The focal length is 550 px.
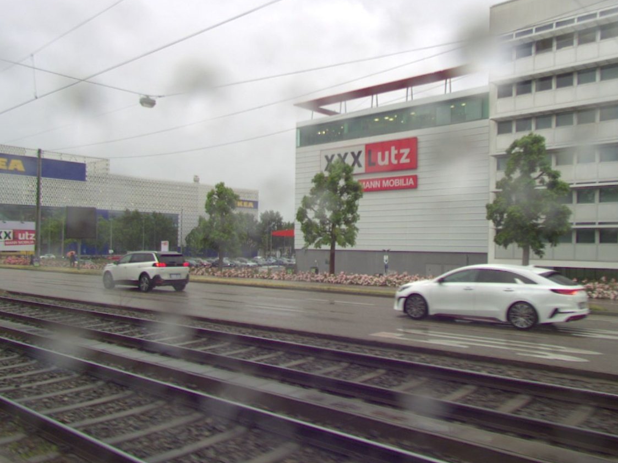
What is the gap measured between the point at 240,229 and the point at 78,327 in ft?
95.1

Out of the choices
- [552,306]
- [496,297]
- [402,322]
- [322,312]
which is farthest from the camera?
[322,312]

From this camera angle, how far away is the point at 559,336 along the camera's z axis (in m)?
11.5

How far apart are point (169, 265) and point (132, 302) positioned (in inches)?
141

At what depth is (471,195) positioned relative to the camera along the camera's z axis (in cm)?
7285

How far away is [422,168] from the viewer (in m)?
78.0

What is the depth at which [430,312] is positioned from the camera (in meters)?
13.5

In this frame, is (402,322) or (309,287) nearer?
(402,322)

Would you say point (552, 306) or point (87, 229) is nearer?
point (552, 306)

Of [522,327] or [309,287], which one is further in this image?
[309,287]

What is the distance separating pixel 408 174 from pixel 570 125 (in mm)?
31753

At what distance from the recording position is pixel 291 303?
1800 cm

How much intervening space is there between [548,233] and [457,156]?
176 ft

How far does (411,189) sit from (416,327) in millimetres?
68167

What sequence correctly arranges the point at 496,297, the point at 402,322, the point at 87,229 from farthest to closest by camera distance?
the point at 87,229 > the point at 402,322 > the point at 496,297

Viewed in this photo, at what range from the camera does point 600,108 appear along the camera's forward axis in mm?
47595

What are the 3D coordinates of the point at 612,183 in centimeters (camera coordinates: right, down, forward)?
(2483, -378, 4534)

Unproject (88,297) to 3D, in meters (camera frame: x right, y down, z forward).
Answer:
(-7.93, 2.29, 19.56)

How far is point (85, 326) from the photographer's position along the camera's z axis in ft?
40.4

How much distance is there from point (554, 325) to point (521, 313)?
697 mm

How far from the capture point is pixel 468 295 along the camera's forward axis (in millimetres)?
12932

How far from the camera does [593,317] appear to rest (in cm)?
1167

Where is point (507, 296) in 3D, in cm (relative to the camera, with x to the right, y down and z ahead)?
(442, 142, 1235)
